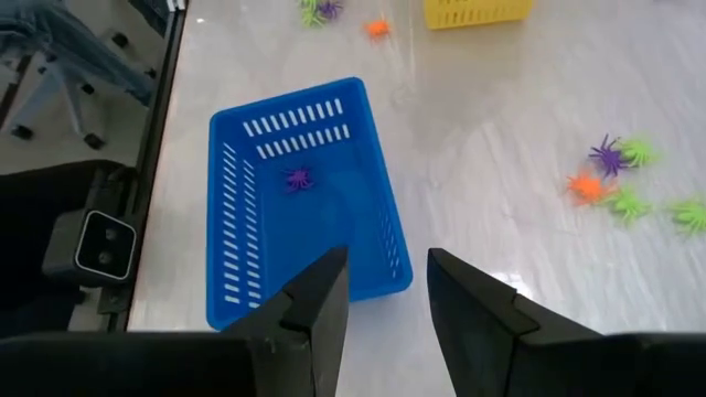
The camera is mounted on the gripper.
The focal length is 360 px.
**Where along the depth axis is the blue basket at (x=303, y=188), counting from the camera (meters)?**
0.282

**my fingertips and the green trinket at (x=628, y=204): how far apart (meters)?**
0.214

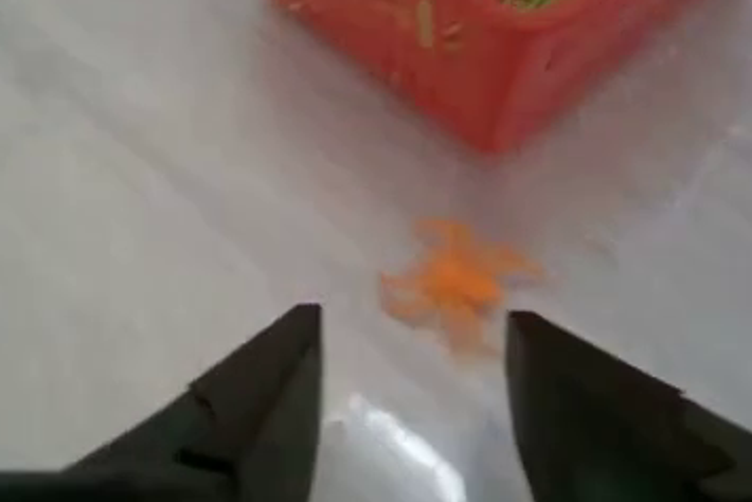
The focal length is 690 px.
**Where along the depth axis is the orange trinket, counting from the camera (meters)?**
0.151

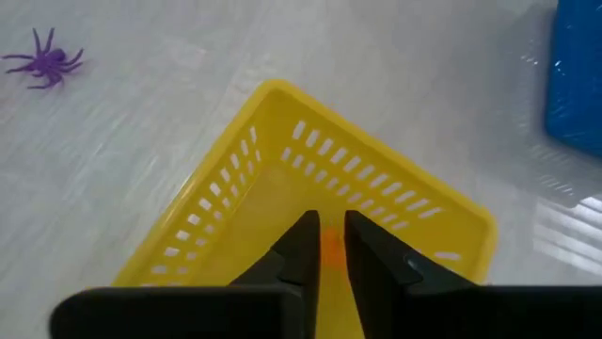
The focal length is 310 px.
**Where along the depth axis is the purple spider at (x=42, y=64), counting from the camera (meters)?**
0.152

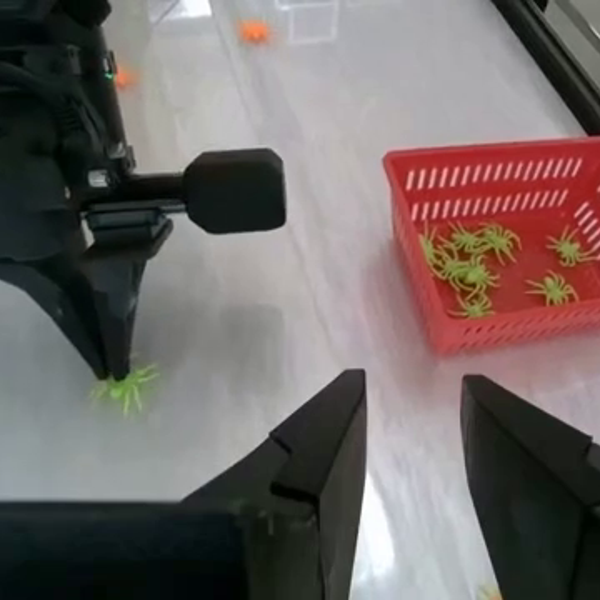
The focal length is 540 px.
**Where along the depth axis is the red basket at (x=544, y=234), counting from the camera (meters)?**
0.356

